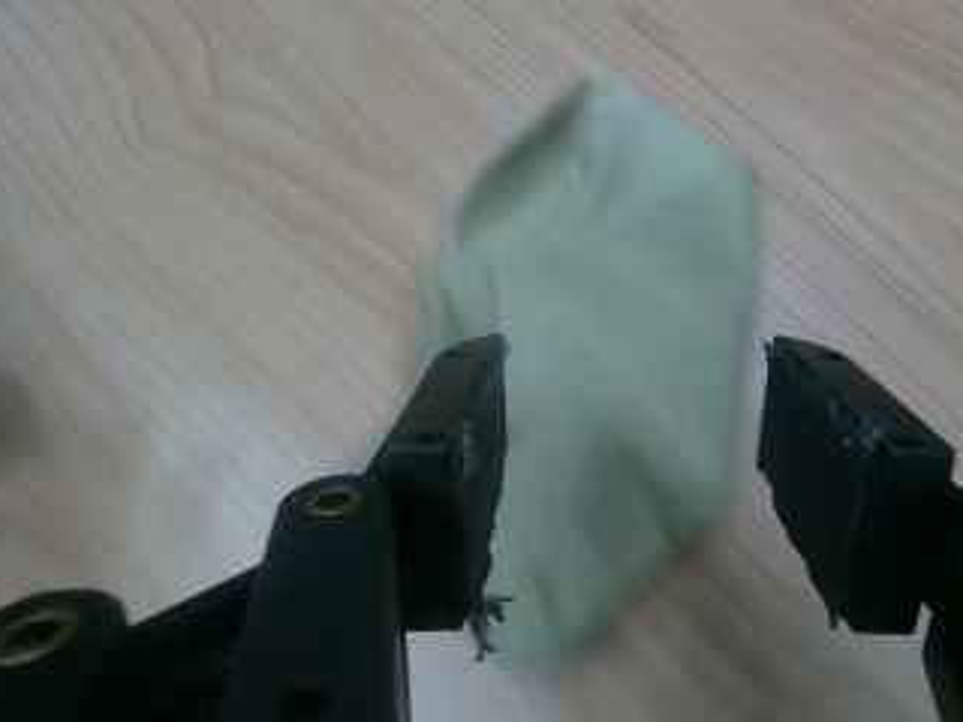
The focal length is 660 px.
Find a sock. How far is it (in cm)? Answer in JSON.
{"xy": [612, 362], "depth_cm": 16.3}
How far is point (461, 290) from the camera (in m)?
0.172
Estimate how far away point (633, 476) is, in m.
0.152
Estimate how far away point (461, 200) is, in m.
0.182
